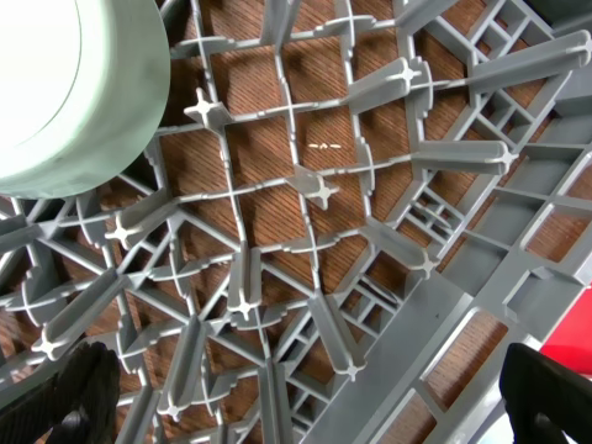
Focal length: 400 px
The separation between the fingertips and the pale green bowl located at (27, 86) measures 121 mm.
